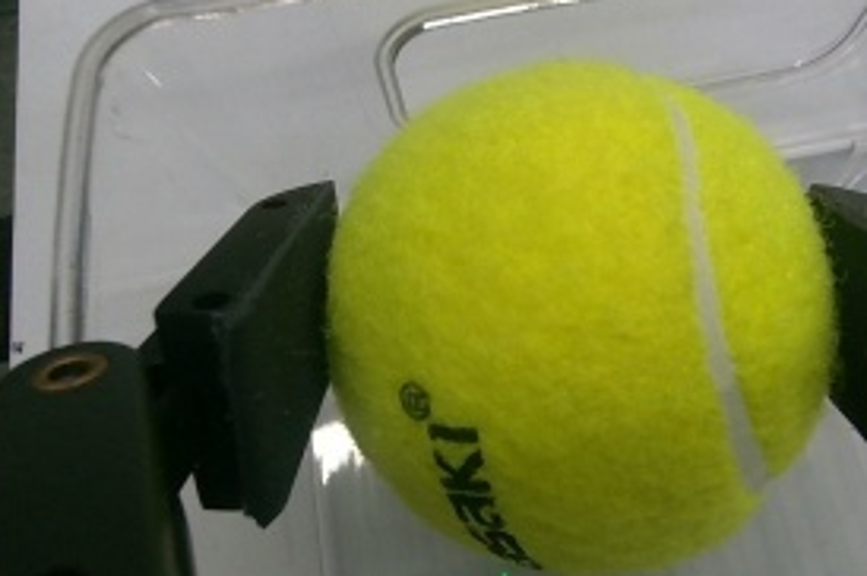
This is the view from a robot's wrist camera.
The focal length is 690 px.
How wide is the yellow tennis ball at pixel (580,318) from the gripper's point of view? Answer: 6.5cm
